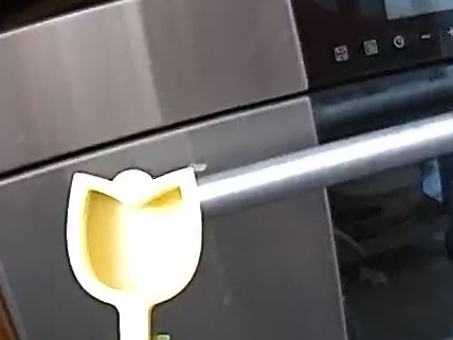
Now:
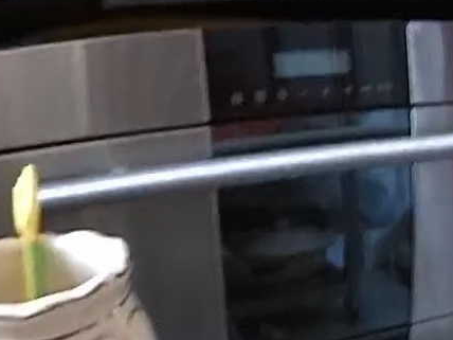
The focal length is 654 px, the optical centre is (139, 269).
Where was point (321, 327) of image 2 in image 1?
out of view
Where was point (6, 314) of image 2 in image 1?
out of view
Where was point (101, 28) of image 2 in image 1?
out of view
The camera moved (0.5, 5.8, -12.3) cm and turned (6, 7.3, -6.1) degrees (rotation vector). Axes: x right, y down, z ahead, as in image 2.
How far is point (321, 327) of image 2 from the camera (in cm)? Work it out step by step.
In image 1: out of view, so can't triangulate
Depth ~ 57.6 cm
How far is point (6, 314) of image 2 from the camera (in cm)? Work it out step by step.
In image 1: out of view, so can't triangulate
Depth ~ 20.1 cm
